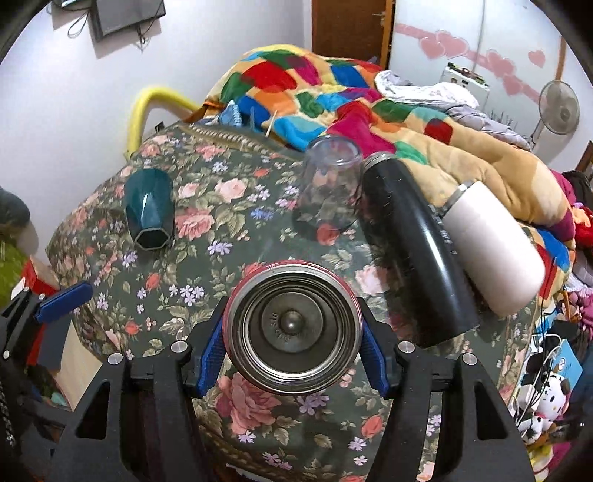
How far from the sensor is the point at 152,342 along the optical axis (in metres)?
0.198

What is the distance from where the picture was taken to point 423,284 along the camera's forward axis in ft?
0.532

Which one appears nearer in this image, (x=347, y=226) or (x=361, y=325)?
(x=361, y=325)

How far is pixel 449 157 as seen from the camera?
0.436 metres

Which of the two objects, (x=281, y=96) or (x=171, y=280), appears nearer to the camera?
(x=171, y=280)

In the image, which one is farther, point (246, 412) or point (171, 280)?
point (171, 280)

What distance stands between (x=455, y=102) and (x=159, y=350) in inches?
38.90

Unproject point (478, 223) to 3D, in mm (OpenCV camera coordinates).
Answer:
(181, -21, 163)

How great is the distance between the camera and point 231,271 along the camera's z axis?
0.236 meters

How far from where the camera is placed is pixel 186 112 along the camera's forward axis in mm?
1224

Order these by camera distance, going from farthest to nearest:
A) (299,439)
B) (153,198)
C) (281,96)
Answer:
1. (281,96)
2. (153,198)
3. (299,439)

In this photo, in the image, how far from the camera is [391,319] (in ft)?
0.646

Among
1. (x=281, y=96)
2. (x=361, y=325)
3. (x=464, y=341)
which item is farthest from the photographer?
(x=281, y=96)

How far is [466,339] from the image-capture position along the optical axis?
17.3 centimetres

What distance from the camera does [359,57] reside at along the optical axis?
5.961 feet

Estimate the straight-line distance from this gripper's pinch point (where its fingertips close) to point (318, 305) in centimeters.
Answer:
3.5

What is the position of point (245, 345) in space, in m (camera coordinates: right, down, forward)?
(-0.019, 0.043, 0.092)

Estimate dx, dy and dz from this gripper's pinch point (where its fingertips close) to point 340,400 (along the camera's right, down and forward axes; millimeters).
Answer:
(44, 99, 34)

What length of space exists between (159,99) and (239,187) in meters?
1.243

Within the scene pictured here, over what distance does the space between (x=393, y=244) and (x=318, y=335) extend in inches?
5.57

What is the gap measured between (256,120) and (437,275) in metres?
0.538

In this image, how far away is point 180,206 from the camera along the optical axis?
0.970ft

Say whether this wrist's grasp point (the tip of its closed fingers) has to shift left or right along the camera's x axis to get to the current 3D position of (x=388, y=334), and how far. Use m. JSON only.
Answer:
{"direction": "right", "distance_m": 0.039}

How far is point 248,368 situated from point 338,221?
0.197 metres

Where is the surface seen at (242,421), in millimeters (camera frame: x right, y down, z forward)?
(-41, 157, 158)

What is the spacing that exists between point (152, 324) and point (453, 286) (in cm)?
29.3

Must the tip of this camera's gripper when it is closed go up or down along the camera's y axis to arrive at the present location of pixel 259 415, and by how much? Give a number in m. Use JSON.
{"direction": "down", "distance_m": 0.113}
